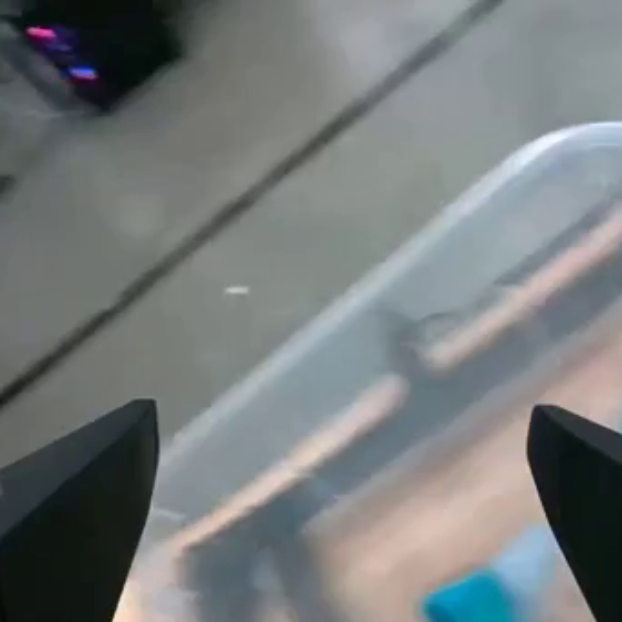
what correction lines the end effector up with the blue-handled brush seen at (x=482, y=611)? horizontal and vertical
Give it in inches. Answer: 2.7 inches to the right, 5.7 inches down
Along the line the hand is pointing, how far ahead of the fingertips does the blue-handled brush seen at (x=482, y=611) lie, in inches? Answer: 4.0 inches
